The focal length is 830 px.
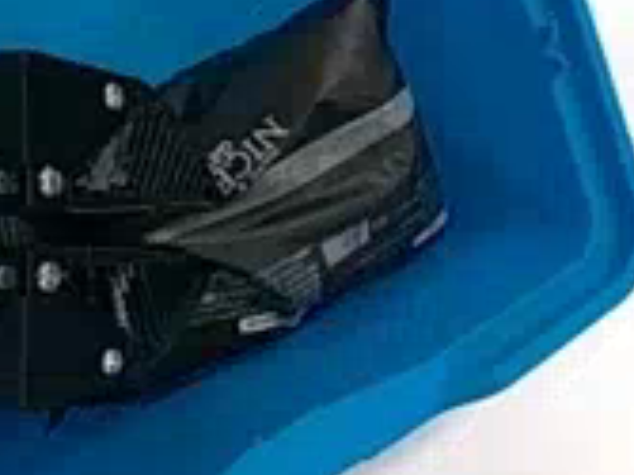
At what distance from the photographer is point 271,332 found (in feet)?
0.721

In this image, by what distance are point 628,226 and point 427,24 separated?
85 millimetres

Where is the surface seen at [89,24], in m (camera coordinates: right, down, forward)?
(-0.060, -0.058, 0.237)

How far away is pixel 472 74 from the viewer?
238mm

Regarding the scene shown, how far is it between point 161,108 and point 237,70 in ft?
0.080

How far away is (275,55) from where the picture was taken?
22.1 cm

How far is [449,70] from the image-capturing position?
245 mm

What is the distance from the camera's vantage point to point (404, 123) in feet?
0.786

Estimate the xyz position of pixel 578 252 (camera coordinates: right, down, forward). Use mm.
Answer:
(72, 4, 219)

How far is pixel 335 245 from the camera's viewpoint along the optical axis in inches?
8.84

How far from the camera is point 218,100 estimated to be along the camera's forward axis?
0.211m

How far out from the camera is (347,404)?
0.581ft

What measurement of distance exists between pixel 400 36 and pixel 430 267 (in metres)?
0.074

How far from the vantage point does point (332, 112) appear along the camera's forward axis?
0.739 ft

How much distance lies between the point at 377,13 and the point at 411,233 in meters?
0.066

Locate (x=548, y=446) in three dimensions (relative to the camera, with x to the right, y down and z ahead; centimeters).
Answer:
(8.8, 8.0, 30.5)
